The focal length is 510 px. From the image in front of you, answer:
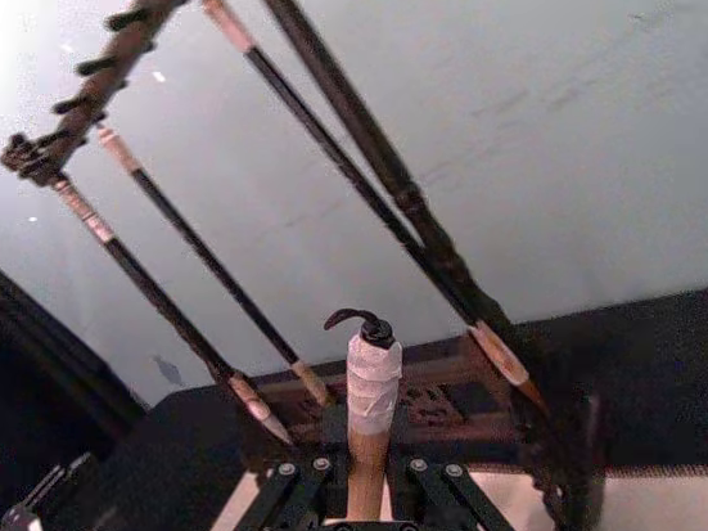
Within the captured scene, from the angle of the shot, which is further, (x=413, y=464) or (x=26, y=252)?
(x=26, y=252)

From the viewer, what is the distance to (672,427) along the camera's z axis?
0.288 meters

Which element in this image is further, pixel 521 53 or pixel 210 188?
pixel 210 188

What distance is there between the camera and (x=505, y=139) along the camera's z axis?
0.357 m

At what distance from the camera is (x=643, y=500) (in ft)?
0.870

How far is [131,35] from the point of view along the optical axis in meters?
0.232

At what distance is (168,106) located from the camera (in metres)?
0.478

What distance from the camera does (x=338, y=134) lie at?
0.415 m

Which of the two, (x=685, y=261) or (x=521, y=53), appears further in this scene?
(x=685, y=261)

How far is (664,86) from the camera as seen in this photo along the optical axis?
11.65 inches

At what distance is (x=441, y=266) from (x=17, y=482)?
38.67 inches

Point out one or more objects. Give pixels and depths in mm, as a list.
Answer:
- handle (371, 404): 136 mm

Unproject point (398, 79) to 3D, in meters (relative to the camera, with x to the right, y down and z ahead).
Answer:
(0.032, -0.134, 0.363)

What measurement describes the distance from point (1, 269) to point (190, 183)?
62.9 cm

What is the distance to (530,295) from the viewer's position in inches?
17.01

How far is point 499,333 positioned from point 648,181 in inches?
7.07

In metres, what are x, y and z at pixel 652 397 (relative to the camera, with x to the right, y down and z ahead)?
(0.182, 0.081, 0.311)

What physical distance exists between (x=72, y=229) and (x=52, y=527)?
444 millimetres
